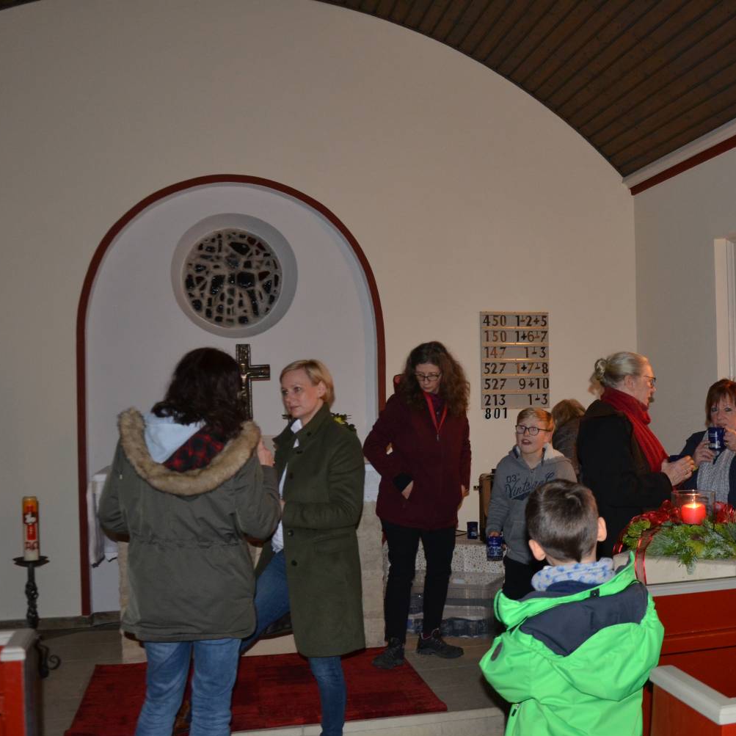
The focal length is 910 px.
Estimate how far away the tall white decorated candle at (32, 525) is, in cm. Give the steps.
Endpoints: (30, 496), (31, 562)
Actual size ≈ 38.6 cm
Size in pixels = √((31 − 30)² + (562 − 496)²) = 66 px
Depth = focal length × actual size ÷ size in pixels = 910 × 38.6 ÷ 66 = 532.2 cm
